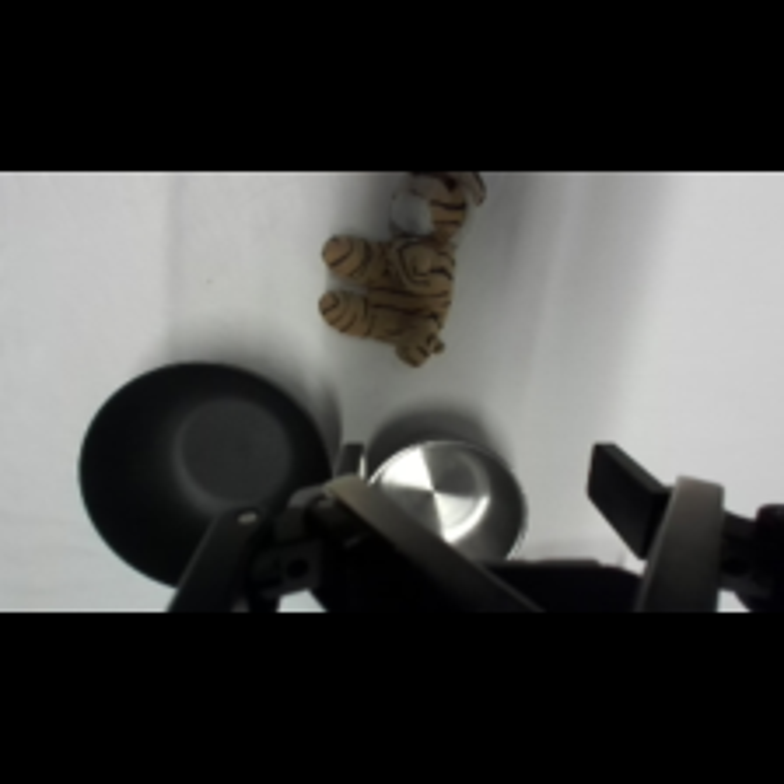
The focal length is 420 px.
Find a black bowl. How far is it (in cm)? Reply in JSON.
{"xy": [194, 460], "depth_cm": 35.5}
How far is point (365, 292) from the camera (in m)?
0.325
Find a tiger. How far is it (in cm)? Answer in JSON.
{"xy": [393, 281], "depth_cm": 30.1}
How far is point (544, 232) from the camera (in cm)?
33.5
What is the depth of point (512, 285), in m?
0.343
